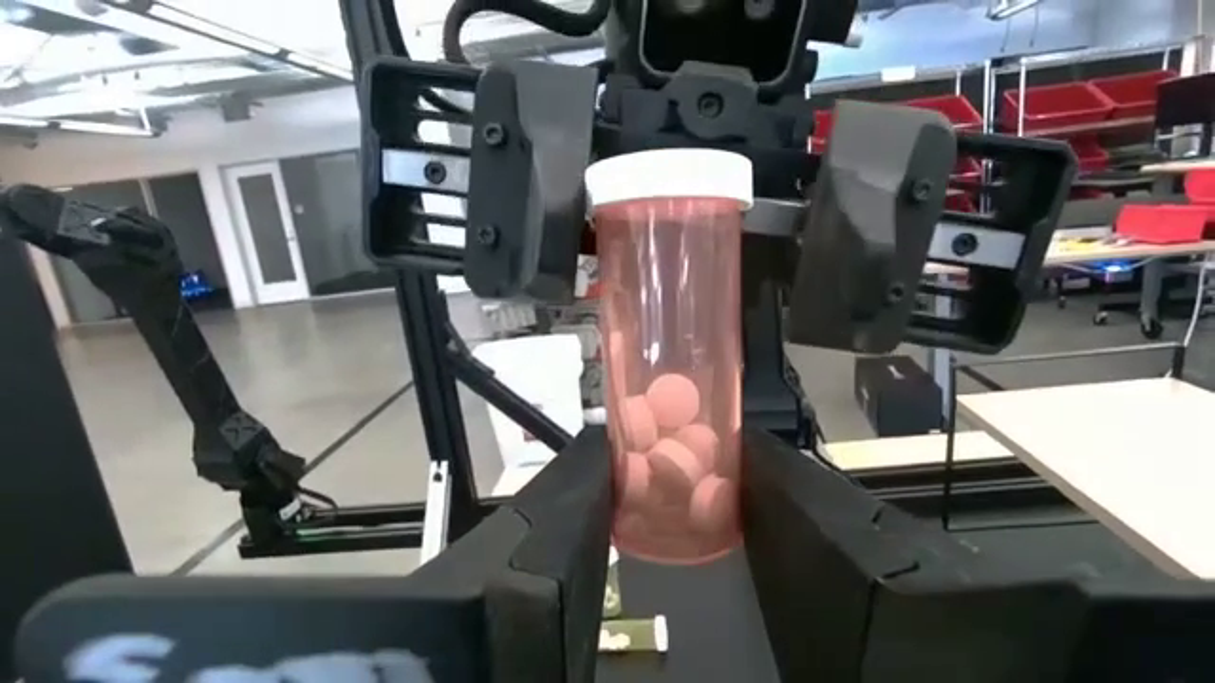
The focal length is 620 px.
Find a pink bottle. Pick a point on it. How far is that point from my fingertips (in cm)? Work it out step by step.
Where the fingertips would meet: pixel (669, 449), depth ≈ 10.9 cm
Pink bottle: pixel (669, 196), depth ≈ 9.4 cm
Ahead = object depth − fingertip depth = 9.4 − 10.9 = -1.5 cm
Right of the fingertips ≈ -0.1 cm
Down from the fingertips ≈ -4.1 cm
Distance = √(ahead² + right² + down²) = √((-1.5)² + (-0.1)² + (-4.1)²) = 4.4 cm
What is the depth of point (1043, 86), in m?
4.067
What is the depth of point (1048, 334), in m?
3.562
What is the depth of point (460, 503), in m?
0.696
